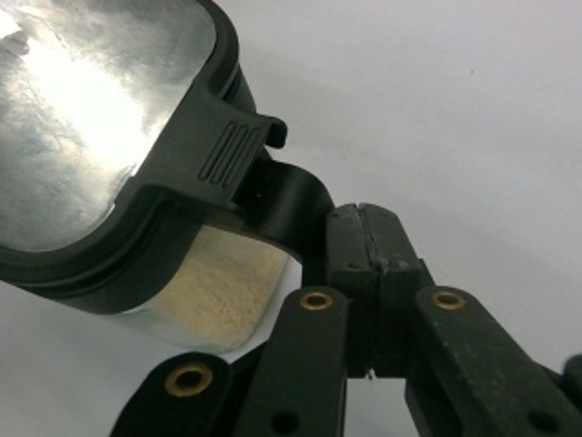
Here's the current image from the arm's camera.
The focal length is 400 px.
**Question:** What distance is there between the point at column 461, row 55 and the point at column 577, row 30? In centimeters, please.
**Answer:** About 5.7 cm.

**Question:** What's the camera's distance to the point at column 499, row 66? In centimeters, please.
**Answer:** About 18.4 cm.

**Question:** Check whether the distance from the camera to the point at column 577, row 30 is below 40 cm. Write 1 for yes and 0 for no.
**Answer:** 1

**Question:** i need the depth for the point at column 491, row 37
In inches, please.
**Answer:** About 7.6 in.

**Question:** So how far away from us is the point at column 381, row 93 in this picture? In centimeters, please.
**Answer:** About 19.4 cm.

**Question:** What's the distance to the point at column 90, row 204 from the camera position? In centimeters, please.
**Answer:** About 9.3 cm.

